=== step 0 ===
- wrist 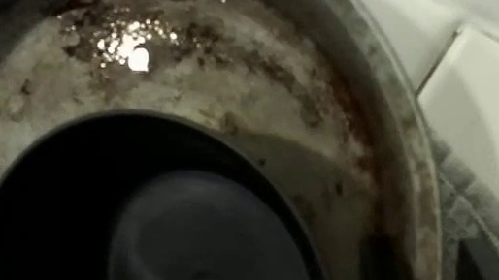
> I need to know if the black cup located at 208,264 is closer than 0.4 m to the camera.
yes
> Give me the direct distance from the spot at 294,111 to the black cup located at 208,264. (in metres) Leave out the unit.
0.051
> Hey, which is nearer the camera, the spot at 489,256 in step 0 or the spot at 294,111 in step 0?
spot at 489,256 in step 0
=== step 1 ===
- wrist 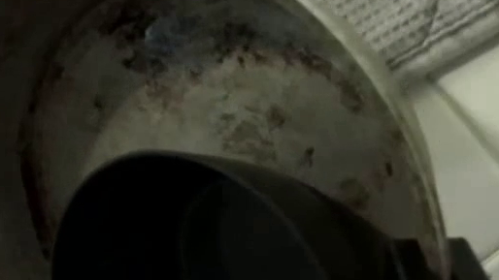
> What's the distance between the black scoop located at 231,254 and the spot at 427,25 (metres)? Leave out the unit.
0.102
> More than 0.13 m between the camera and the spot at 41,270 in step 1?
yes
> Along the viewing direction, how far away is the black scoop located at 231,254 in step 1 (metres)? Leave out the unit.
0.237
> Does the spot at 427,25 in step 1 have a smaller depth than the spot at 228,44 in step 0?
no
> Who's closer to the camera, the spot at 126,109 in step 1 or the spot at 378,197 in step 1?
spot at 378,197 in step 1
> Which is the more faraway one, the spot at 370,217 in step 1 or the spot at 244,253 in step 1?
spot at 244,253 in step 1
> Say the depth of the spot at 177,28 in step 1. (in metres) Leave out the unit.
0.215
